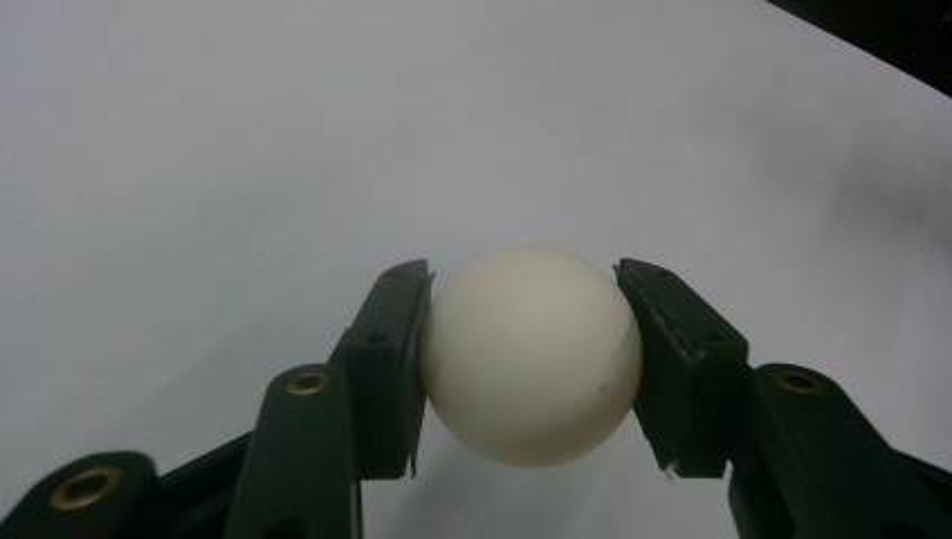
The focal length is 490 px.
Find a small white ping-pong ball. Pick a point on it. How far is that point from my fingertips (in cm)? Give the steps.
Where the fingertips would meet: at (517, 302), depth ≈ 11.4 cm
Small white ping-pong ball: at (531, 344), depth ≈ 6.8 cm
Ahead = object depth - fingertip depth = 6.8 - 11.4 = -4.6 cm
Right of the fingertips ≈ -0.2 cm
Down from the fingertips ≈ 0.3 cm
Straight-line distance = √(ahead² + right² + down²) = √((-4.6)² + (-0.2)² + 0.3²) = 4.6 cm
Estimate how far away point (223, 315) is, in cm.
15.1
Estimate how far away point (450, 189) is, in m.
0.201
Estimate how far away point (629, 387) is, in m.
0.072
